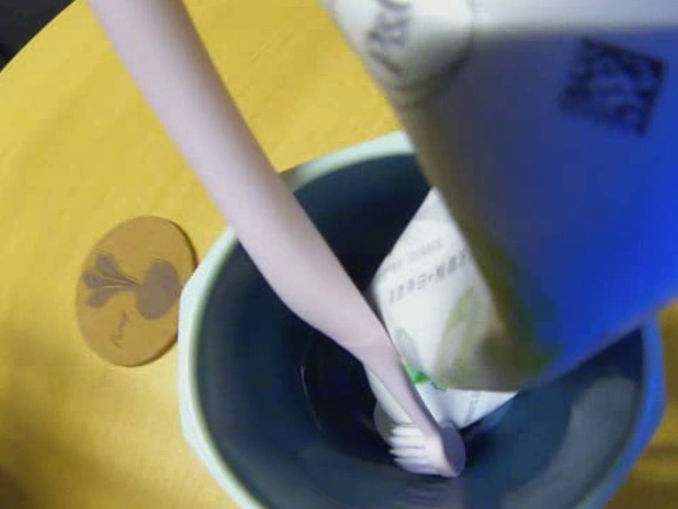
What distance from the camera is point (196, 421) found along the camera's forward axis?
0.065 metres

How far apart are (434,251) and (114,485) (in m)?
0.198

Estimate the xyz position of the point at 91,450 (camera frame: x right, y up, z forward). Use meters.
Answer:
(-0.127, -0.102, 0.175)

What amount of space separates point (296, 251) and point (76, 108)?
0.952 feet

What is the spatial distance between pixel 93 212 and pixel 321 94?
0.139m

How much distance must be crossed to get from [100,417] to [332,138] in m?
0.183

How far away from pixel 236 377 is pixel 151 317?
12.4 cm

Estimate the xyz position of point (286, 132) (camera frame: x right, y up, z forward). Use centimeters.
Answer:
(-2.6, 6.4, 20.4)

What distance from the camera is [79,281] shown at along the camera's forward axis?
0.203 meters

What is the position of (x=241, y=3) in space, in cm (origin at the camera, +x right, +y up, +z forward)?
(-7.6, 19.2, 25.8)

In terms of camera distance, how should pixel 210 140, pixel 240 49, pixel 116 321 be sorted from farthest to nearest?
pixel 240 49 > pixel 116 321 > pixel 210 140

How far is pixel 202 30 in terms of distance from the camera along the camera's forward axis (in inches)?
10.07

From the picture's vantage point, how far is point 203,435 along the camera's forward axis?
6.4 centimetres

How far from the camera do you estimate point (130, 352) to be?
18.4 cm

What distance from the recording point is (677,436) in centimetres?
11.9

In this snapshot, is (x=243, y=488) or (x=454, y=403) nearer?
(x=243, y=488)

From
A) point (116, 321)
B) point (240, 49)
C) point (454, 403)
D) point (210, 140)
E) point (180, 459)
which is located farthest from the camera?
point (240, 49)

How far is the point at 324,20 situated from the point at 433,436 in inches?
9.68

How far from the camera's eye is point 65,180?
23.7 centimetres

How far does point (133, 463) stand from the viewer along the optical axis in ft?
0.552

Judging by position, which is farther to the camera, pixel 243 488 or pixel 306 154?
pixel 306 154

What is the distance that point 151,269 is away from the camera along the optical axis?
195 millimetres

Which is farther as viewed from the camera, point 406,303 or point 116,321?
point 116,321
